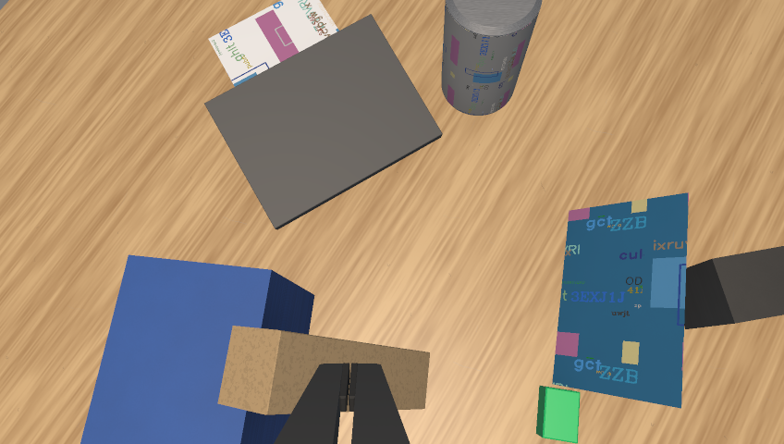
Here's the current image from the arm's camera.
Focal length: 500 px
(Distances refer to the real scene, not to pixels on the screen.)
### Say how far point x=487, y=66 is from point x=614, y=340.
21.8 centimetres.

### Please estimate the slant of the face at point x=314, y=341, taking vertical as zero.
29 degrees.

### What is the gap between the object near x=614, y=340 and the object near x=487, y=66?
10.7 centimetres.

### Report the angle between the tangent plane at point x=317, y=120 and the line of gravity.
78 degrees.

